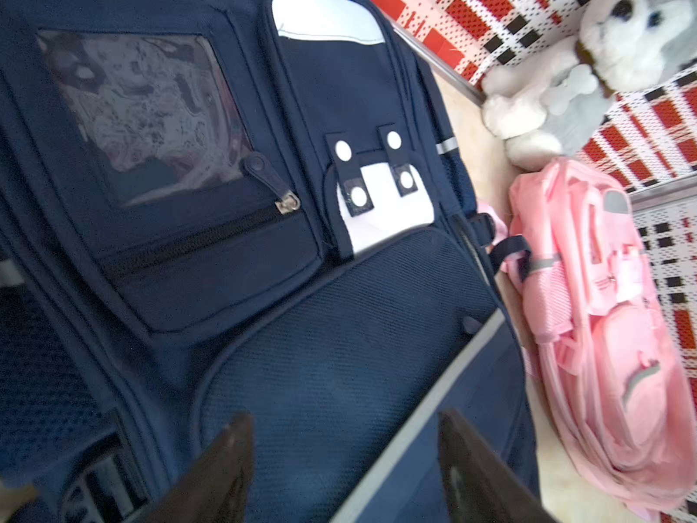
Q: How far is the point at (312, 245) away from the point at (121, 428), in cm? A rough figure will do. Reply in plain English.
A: Estimated: 12 centimeters.
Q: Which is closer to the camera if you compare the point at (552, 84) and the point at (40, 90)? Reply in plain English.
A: The point at (40, 90), I think.
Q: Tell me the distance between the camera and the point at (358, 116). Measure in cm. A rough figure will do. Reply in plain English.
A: Roughly 23 centimeters from the viewpoint.
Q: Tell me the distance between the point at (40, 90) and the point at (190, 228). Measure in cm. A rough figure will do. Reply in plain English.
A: About 8 centimeters.
